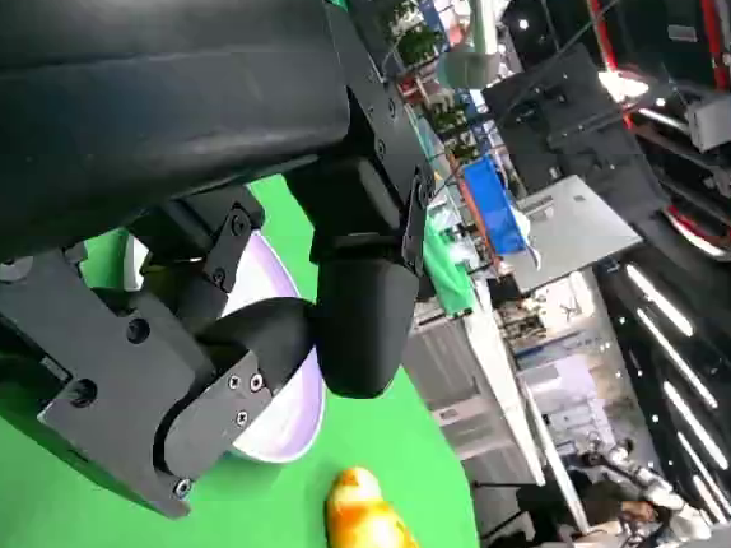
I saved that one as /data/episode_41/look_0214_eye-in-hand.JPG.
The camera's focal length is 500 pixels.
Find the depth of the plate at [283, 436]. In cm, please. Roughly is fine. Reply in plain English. Maybe 35 centimetres.
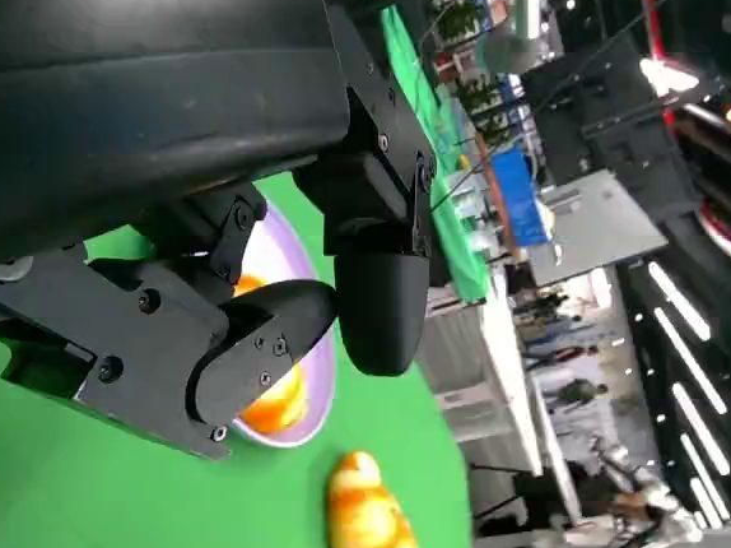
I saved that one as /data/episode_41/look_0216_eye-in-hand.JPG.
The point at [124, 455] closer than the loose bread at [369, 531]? yep
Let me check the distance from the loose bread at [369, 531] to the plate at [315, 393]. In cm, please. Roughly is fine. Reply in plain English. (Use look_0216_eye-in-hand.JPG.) approx 11 centimetres
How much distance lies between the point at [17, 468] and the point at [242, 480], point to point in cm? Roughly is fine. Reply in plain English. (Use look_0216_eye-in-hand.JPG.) It comes to 14 centimetres.
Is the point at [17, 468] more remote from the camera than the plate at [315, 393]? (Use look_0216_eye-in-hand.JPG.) nope
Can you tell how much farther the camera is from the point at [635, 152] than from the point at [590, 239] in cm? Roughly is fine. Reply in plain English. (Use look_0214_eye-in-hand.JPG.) Estimated 79 centimetres.
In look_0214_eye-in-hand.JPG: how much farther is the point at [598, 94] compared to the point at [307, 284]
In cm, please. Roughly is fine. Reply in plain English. I'd say 181 centimetres.
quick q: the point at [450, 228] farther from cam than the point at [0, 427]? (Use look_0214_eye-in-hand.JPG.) yep
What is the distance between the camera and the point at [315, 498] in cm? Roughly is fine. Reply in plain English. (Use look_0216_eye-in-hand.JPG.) It's about 38 centimetres away.
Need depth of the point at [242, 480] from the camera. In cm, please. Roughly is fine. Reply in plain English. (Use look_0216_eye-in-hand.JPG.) Estimated at 31 centimetres.
